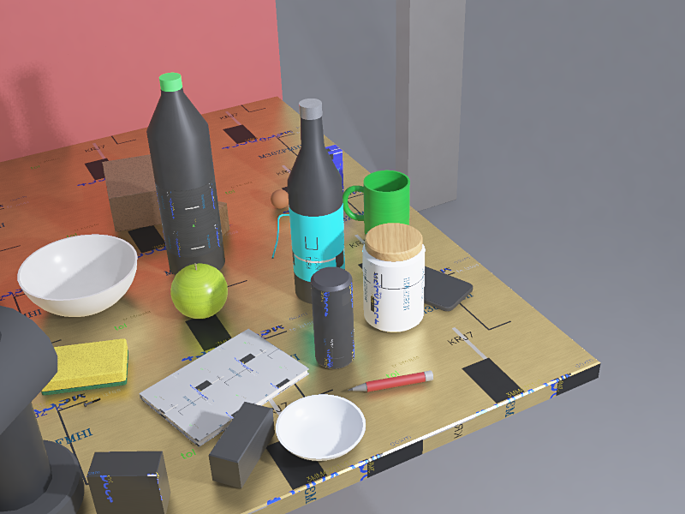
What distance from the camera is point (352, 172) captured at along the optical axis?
1.635 meters

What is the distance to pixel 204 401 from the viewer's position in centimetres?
112.4

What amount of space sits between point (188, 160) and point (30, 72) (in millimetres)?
582

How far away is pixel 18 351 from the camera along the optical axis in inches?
34.97

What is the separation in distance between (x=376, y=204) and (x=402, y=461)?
46.2 cm

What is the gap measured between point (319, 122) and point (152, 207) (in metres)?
0.433

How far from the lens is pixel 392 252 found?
1.168 meters

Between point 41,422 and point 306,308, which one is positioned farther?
point 306,308

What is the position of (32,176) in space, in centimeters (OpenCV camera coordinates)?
(-57.9, -15.1, 166.3)

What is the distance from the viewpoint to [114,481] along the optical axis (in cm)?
95.1

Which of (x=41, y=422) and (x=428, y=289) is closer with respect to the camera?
(x=41, y=422)

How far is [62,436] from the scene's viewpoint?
1093mm

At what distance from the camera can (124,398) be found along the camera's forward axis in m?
1.146

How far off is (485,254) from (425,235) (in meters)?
1.380

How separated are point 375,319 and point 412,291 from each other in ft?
0.226

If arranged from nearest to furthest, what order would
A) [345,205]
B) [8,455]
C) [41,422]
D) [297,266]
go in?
[8,455], [41,422], [297,266], [345,205]

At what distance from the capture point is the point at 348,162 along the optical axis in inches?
65.72

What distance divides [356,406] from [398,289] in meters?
0.186

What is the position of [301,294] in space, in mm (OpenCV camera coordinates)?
(-60, 55, 1304)

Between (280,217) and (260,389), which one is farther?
(280,217)

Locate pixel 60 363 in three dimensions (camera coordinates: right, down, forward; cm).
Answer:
(-37.1, 14.0, 117.0)

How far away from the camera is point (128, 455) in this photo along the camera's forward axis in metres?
0.970

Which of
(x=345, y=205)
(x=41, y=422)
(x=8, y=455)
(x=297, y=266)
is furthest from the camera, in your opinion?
(x=345, y=205)
